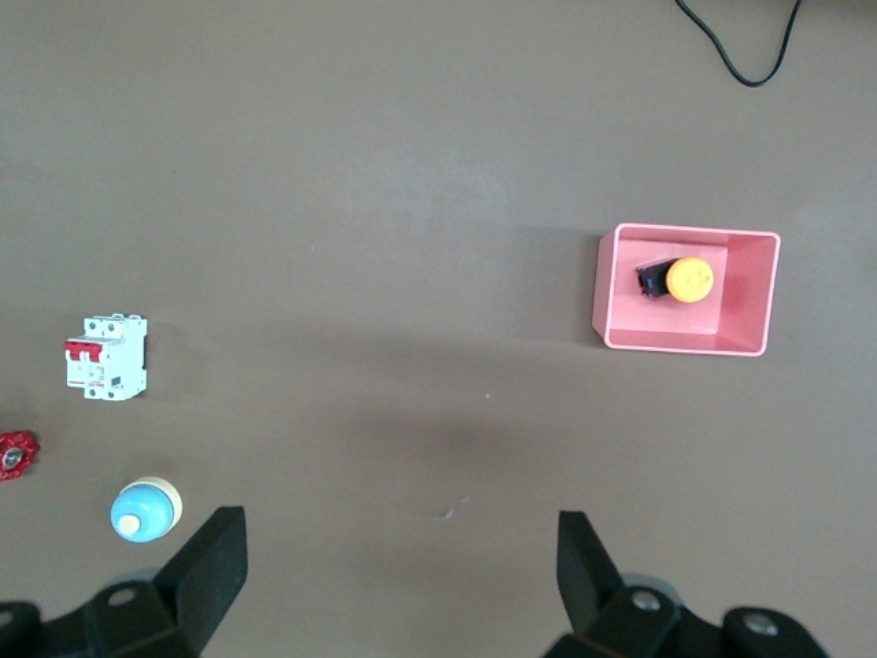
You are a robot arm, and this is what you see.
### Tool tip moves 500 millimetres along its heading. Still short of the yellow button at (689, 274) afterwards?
no

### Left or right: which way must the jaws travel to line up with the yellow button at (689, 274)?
right

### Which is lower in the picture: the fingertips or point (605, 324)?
the fingertips

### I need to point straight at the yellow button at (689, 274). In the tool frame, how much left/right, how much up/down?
right 223 millimetres; up 74 millimetres

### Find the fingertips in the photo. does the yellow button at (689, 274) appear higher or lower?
higher

